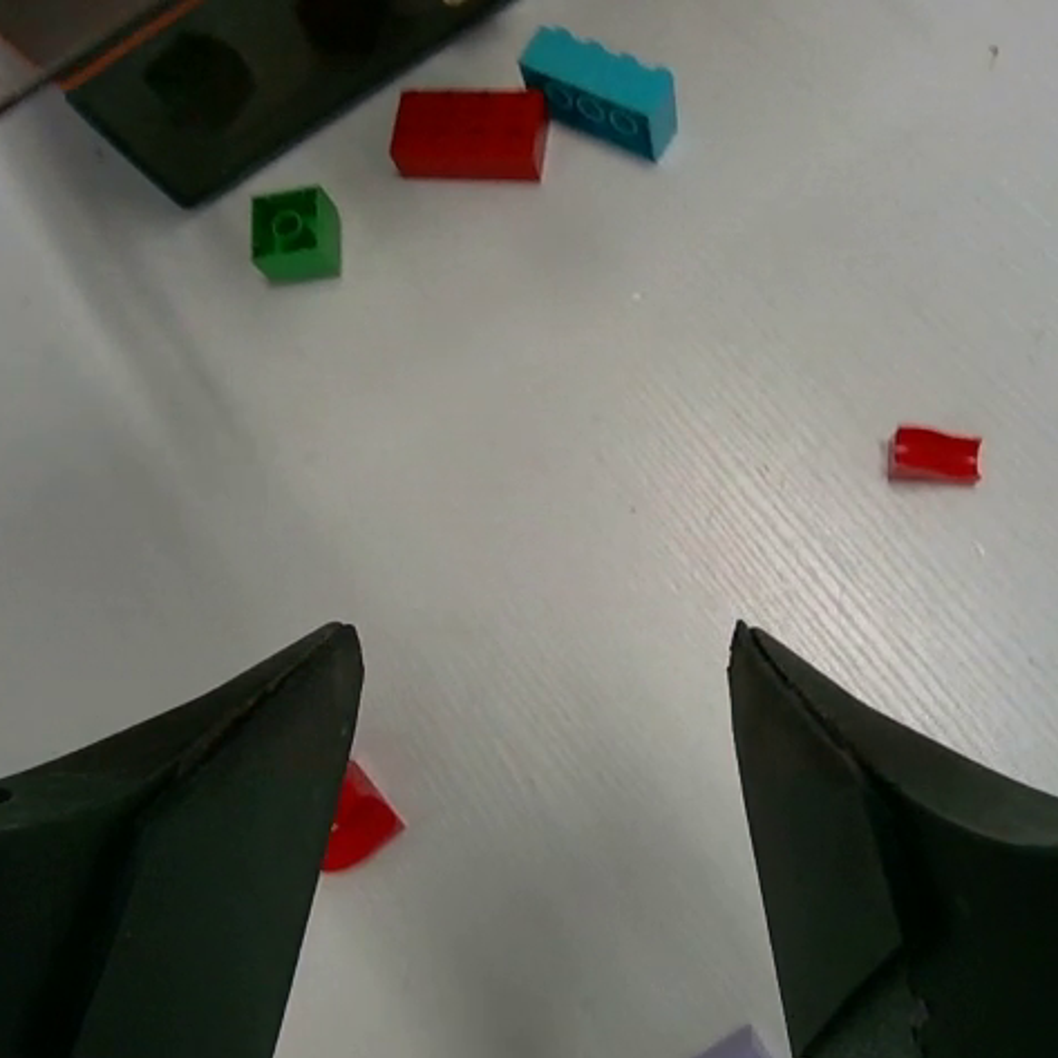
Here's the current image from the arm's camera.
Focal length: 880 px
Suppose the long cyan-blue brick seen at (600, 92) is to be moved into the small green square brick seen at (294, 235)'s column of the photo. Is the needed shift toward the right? no
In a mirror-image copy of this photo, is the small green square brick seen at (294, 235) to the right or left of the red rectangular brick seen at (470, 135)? right
